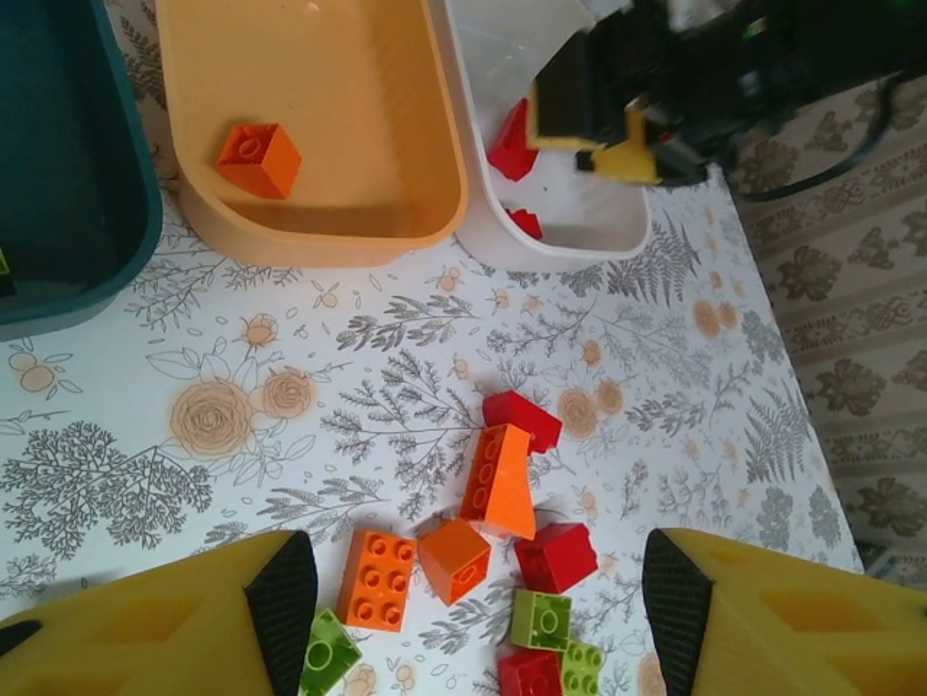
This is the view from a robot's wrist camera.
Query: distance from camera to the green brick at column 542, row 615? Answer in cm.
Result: 34.7 centimetres
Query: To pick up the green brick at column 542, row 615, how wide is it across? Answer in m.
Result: 0.037 metres
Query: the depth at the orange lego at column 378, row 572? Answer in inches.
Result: 11.7 inches
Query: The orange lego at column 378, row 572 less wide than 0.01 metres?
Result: No
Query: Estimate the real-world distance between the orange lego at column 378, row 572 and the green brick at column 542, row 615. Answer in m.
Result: 0.116 metres
